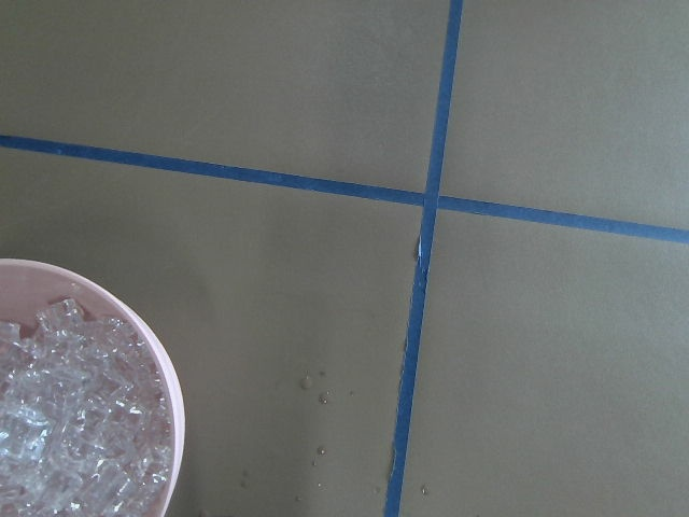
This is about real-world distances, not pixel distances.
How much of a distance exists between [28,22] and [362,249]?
326 millimetres

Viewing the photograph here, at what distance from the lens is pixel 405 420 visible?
1.176 feet

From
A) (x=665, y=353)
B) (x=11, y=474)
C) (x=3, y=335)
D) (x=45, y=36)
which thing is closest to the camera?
(x=11, y=474)

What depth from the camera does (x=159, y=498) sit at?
0.968 ft

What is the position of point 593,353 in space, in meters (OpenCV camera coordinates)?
(0.182, 0.071, 0.365)

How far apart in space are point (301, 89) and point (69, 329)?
24.0 centimetres

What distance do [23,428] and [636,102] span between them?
483 millimetres

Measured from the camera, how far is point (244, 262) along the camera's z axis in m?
0.37

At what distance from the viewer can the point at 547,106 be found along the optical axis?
38.9 cm

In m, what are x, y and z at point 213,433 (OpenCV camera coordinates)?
(-0.095, 0.127, 0.357)

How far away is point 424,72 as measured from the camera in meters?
0.39

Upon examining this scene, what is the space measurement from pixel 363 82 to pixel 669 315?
0.953ft

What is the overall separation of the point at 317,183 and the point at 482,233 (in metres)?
0.13

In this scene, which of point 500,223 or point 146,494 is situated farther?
point 500,223

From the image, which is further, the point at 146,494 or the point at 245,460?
the point at 245,460

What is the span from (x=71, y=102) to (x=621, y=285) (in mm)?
445

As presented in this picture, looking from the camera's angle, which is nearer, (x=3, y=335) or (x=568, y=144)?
(x=3, y=335)

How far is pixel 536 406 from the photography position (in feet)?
1.18

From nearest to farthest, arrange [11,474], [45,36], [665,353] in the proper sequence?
[11,474] → [665,353] → [45,36]

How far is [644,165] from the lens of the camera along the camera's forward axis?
1.258ft

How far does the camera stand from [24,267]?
0.917 feet

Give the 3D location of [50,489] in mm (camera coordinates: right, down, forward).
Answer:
(-177, 139, 297)

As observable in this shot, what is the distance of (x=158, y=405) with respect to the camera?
1.064ft
